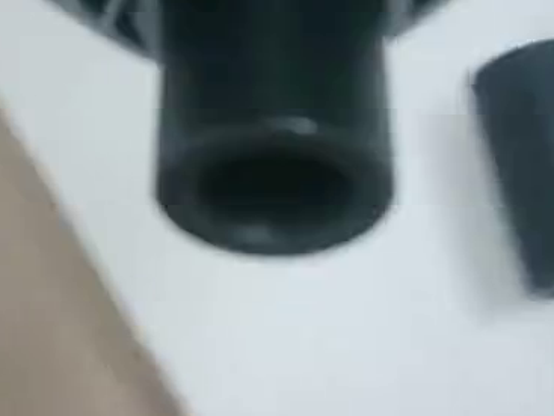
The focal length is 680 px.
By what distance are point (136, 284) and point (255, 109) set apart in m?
0.150

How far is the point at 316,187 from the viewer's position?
0.124 m

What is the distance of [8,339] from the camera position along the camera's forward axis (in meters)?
0.225

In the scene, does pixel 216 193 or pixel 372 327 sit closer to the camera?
pixel 216 193

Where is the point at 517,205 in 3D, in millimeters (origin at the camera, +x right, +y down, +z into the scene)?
(80, -1, 244)

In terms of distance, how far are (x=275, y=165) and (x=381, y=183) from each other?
0.021m

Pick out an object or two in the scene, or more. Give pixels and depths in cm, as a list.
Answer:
- dark sleeve (272,113): 10.0 cm

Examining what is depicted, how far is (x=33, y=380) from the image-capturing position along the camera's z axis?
0.757 feet

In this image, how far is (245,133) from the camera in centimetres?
10.1

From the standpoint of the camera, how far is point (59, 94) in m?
0.216

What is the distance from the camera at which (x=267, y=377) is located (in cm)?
26.0

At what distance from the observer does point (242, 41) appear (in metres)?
0.105

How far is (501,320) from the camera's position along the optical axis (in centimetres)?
28.4

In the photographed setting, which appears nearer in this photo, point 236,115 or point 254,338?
point 236,115

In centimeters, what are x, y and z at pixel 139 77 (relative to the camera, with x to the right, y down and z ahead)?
(-4.6, -4.4, 22.5)

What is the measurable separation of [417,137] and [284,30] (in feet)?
0.541
